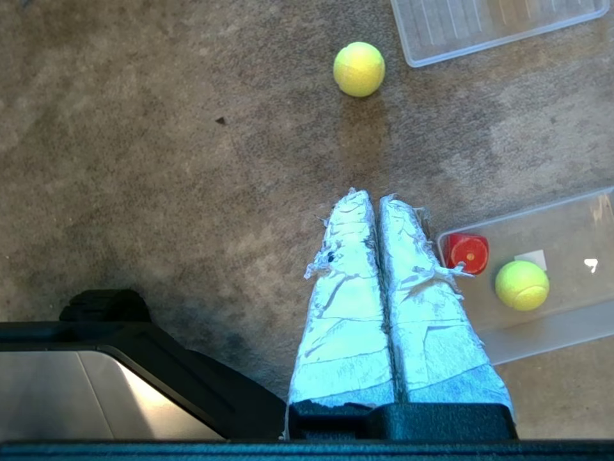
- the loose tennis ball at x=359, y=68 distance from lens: 50.0 cm.
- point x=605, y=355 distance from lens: 55.1 cm.
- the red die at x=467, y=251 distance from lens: 50.4 cm.
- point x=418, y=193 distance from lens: 56.2 cm.
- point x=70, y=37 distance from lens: 60.4 cm.
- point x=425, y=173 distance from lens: 55.8 cm.
